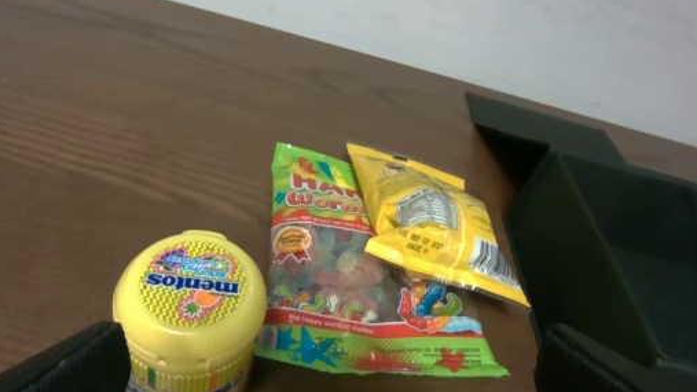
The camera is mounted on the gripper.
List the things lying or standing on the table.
mentos container, gummy worm bag, yellow packet, black bin

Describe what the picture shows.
A yellow mentos container, a colourful bag of gummy worms with a yellow packet resting on it, and a black bin sit on a dark wooden table, with dark gripper fingers at the lower edges.

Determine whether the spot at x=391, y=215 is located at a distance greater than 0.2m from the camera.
yep

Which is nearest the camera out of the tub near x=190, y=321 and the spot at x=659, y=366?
the tub near x=190, y=321

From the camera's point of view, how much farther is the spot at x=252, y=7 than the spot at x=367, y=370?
0.326m

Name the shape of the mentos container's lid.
round

